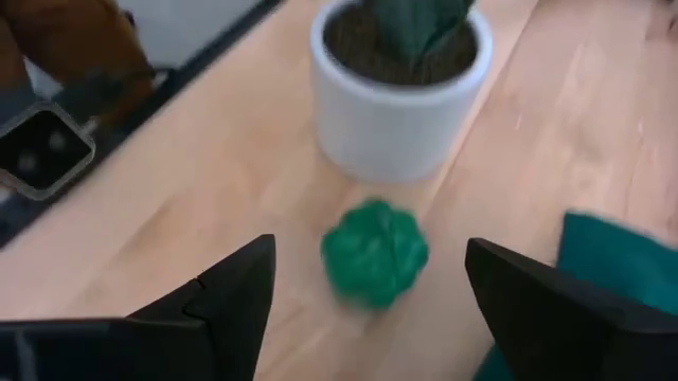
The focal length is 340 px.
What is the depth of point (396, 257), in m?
0.14
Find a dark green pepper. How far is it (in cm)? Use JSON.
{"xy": [374, 254], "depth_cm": 14.2}
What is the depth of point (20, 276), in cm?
18.8
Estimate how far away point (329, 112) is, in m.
0.19
